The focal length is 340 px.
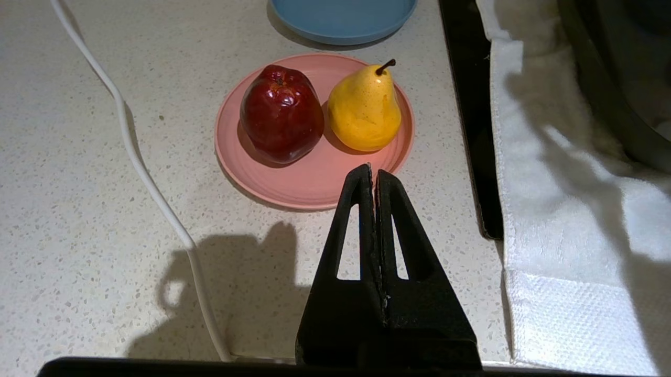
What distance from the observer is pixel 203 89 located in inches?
14.90

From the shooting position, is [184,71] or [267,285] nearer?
[267,285]

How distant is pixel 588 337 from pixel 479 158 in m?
0.175

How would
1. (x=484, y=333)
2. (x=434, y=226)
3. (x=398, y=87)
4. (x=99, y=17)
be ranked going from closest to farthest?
(x=484, y=333) → (x=434, y=226) → (x=398, y=87) → (x=99, y=17)

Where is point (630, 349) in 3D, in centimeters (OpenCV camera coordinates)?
(22.1, 11.5, 25.3)

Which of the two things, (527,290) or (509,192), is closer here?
(527,290)

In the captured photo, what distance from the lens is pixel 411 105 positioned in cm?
37.9

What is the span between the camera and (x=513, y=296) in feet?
0.896

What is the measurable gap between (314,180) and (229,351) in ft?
0.510

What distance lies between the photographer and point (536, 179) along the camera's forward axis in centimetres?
32.3

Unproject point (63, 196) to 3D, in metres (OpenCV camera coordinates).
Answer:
(-0.247, 0.001, 0.309)

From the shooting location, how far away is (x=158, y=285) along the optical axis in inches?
10.73

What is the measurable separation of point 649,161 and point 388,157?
237 mm

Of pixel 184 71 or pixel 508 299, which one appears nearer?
pixel 508 299

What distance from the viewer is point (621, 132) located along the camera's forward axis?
0.315m

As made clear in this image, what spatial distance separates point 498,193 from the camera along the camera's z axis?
1.053 feet

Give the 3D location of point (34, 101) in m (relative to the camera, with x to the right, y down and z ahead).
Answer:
(-0.320, -0.100, 0.362)

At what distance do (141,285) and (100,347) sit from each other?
4.9 centimetres

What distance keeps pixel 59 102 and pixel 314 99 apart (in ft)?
0.950

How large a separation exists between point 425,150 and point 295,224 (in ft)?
0.507

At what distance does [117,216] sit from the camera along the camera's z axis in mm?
301

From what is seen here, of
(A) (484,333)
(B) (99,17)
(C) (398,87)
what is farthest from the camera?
(B) (99,17)

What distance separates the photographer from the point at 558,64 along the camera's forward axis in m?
0.392
